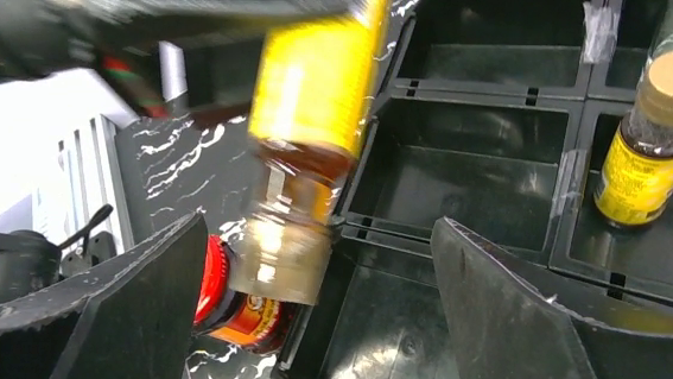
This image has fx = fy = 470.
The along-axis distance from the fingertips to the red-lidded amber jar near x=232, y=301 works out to 5.0 centimeters.
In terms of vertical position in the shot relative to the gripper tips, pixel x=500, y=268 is further down.
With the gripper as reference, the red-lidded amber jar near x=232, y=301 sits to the left.
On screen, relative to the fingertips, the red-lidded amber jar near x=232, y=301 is lower.
